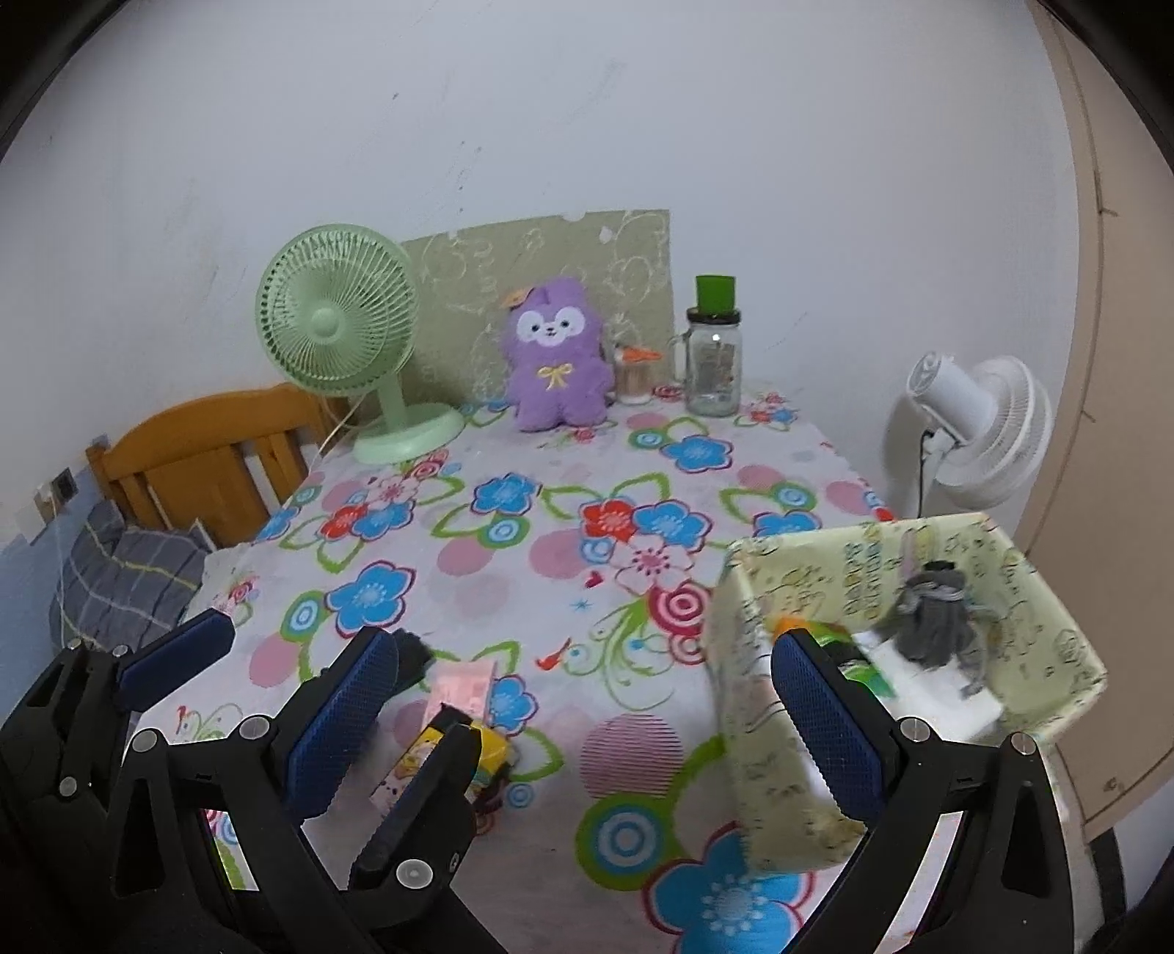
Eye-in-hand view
Q: Is the claim 'the purple plush is nearer the camera than the grey soft toy' false?
A: yes
Q: Would it be a mistake to describe the grey soft toy as being to the left of the green lid in this photo?
A: yes
Q: With y measured upward from the image's bottom edge, is the y of the purple plush less than the y of the grey soft toy?
A: no
Q: Scanning upward from the bottom edge of the image, which of the white fan or the green lid do you hit first?
A: the white fan
Q: Does the left half of the photo contain more or less of the white fan than the right half?
A: less
Q: If the wrist rolled 180 degrees so the camera is upside down, would the green lid show up to the right or left of the white fan?
A: right
